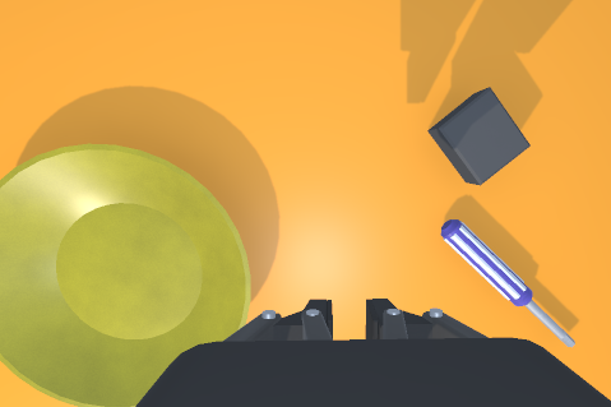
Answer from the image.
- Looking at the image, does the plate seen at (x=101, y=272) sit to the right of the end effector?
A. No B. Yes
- A.
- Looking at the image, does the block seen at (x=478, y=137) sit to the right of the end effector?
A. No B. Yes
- B.
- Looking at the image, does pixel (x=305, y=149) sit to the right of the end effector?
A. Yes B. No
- B.
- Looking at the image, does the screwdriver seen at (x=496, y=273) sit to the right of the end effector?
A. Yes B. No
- A.
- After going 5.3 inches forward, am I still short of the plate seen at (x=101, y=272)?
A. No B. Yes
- A.
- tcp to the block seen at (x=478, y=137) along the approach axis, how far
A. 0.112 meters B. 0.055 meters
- B.
